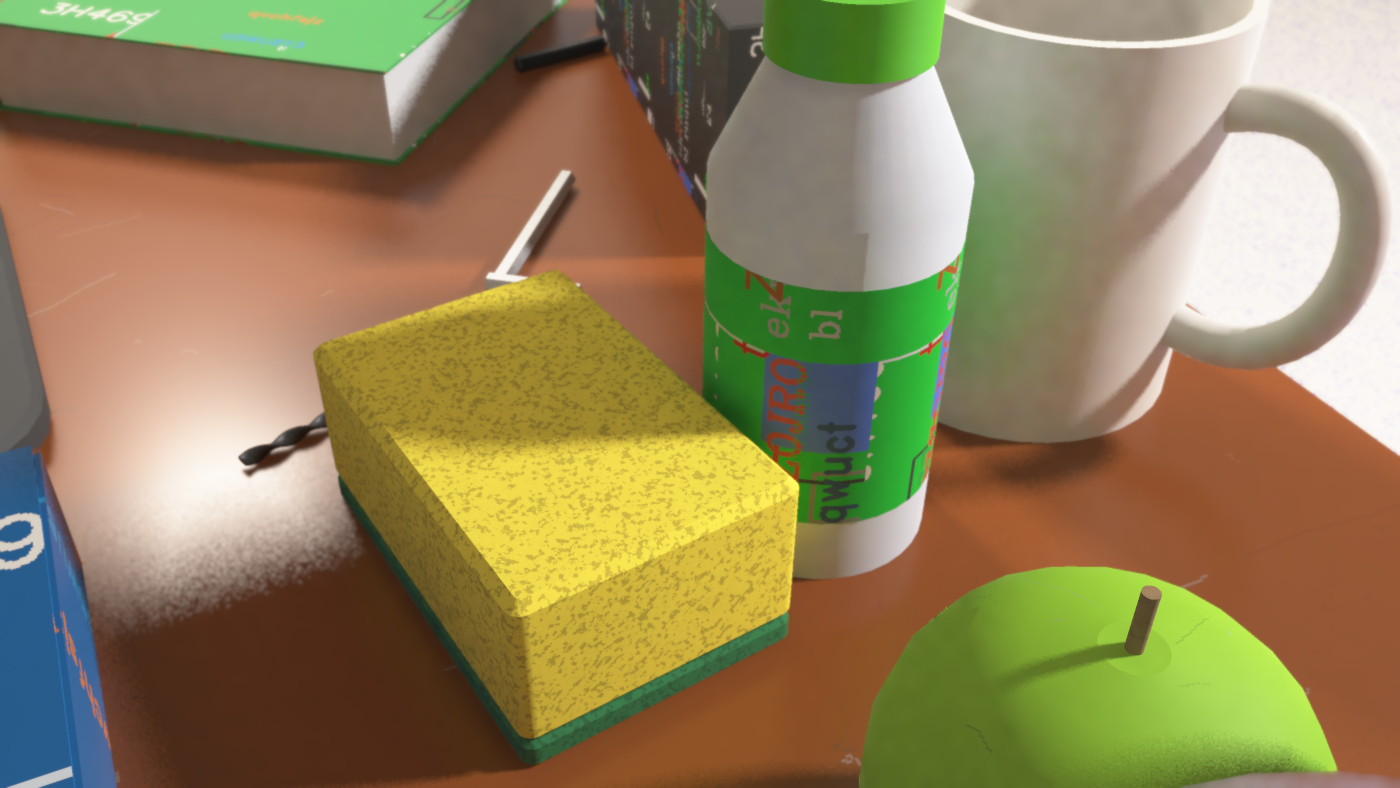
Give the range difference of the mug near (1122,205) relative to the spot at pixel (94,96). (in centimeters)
around -16.2 centimetres
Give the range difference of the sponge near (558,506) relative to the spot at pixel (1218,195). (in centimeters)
around -169.0 centimetres
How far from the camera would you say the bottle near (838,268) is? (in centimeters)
around 21.7 centimetres
